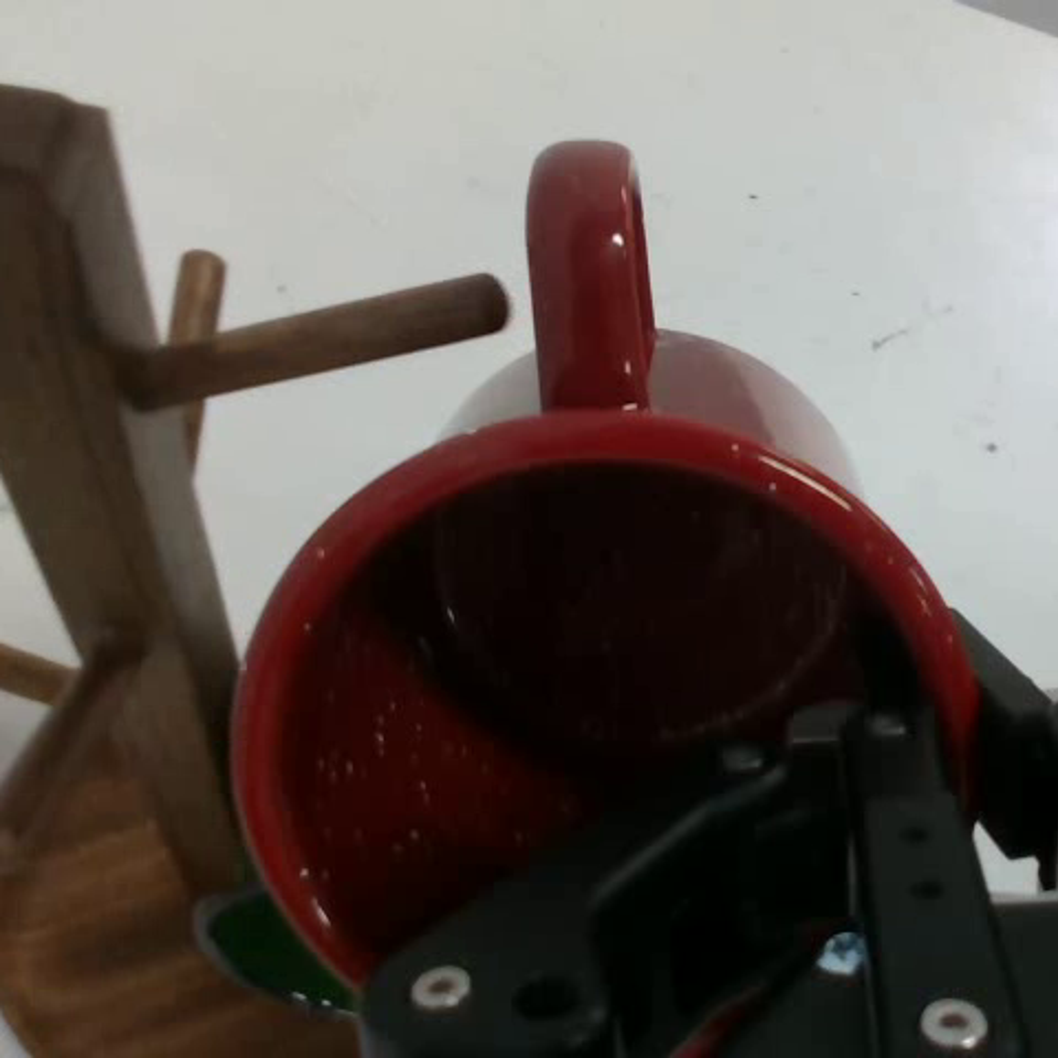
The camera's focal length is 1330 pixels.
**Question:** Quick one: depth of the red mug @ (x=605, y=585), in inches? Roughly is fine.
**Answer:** 9 in

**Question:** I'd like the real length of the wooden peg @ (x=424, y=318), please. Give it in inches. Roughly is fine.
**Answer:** 2 in

